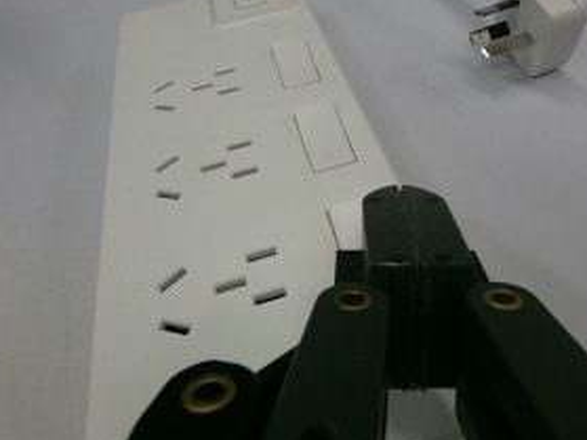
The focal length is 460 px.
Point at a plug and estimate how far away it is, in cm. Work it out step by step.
Location: (541, 11)
Opposite edges: (499, 0), (579, 36)
Apparent size = √((579 − 499)² + (36 − 0)²) = 88 px
Real size ≈ 3.5 cm
Distance = focal length × real size ÷ apparent size = 460 × 3.5 ÷ 88 = 18.3 cm
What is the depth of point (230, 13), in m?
0.201
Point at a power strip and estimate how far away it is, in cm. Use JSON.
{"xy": [247, 161], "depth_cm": 14.1}
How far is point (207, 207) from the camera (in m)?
0.130
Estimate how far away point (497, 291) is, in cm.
7.1
